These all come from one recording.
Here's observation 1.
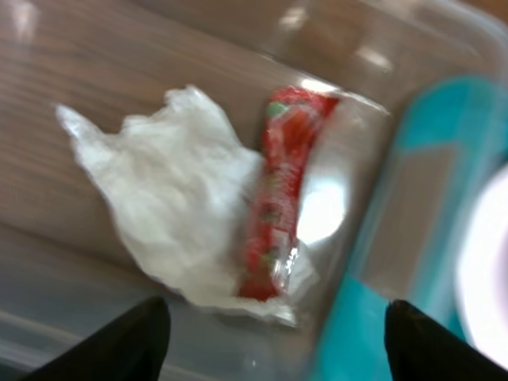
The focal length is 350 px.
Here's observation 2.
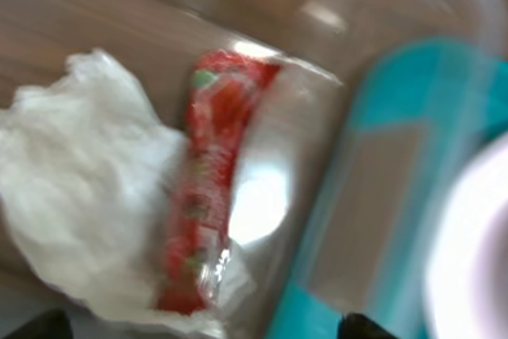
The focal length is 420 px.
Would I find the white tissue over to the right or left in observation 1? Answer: left
